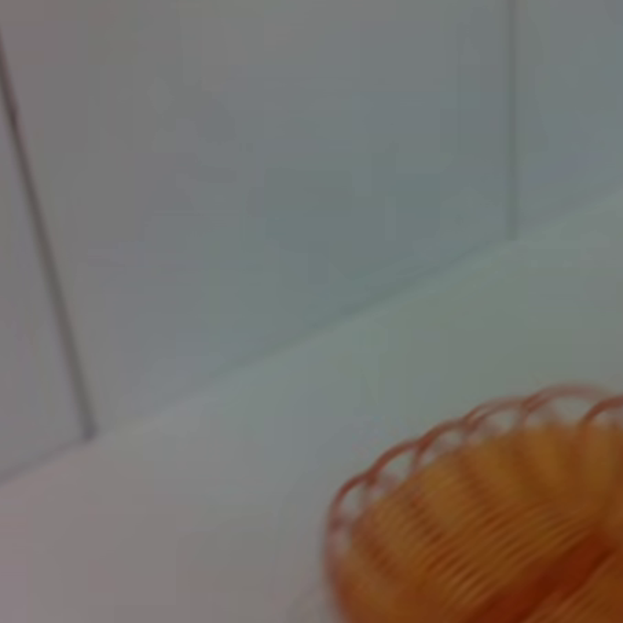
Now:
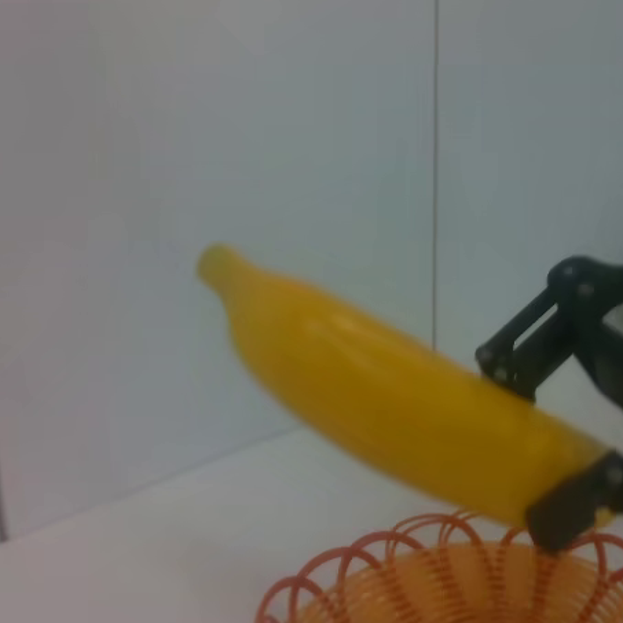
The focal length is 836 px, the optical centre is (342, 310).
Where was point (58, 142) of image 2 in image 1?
[93, 27]
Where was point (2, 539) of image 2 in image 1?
[86, 434]
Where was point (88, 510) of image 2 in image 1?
[168, 399]
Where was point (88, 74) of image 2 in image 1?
out of view
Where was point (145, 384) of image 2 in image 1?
[210, 274]
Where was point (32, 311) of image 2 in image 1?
[89, 209]
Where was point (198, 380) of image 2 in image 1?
[264, 265]
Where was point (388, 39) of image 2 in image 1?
out of view
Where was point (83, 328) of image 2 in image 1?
[142, 222]
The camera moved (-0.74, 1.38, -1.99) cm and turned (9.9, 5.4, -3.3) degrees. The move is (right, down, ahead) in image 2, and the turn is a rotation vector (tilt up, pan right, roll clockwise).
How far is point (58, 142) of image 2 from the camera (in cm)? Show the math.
In image 1: (93, 27)
Lens distortion: small
Without the rotation = (93, 27) rotated by (-9.9, -5.4, 3.3) degrees = (30, 159)
Disparity in x = 30 - 58 = -28 px
Pixels from centre = 30 - 342 = -312 px
Depth = (focal length * move right - pixels from centre * move ahead) / disparity = (836 * (-0.74) - (-312) * (-1.99)) / (-28) = (-618.64 - 620.88) / (-28) = -1239.52 / (-28) = 44.3 cm
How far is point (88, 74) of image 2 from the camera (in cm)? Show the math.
In image 1: out of view, so can't triangulate
Depth by eye ~ 45.8 cm
